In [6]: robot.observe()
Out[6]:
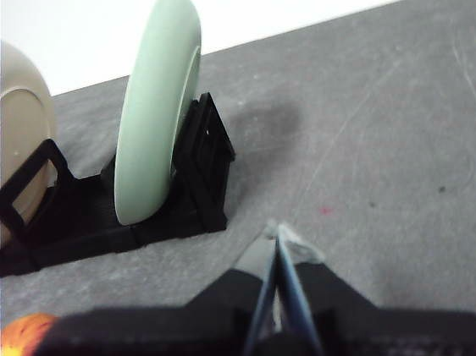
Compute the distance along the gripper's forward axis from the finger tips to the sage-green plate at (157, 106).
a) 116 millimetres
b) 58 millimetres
a
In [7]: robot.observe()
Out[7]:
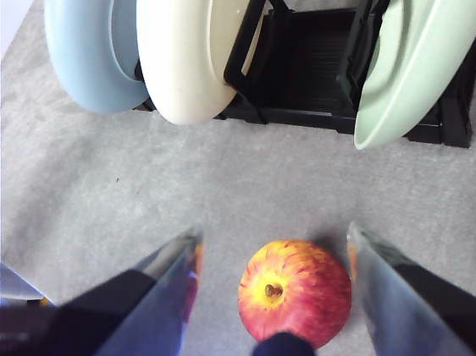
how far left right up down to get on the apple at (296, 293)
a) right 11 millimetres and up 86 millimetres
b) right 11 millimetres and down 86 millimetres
b
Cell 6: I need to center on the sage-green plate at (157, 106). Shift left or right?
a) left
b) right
a
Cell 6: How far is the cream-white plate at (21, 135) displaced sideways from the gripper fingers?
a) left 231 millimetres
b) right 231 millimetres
a
